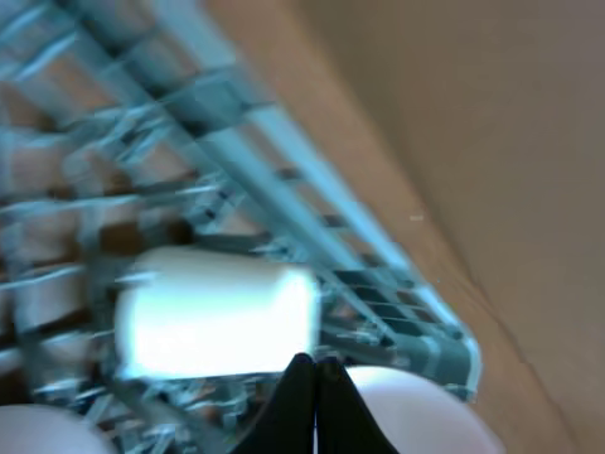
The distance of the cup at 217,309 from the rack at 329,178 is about 107 mm.
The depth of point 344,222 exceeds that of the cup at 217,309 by 47 mm.
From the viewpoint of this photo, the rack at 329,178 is 265 mm away.
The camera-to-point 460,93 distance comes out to 367 mm.
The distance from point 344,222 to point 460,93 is 183 mm.
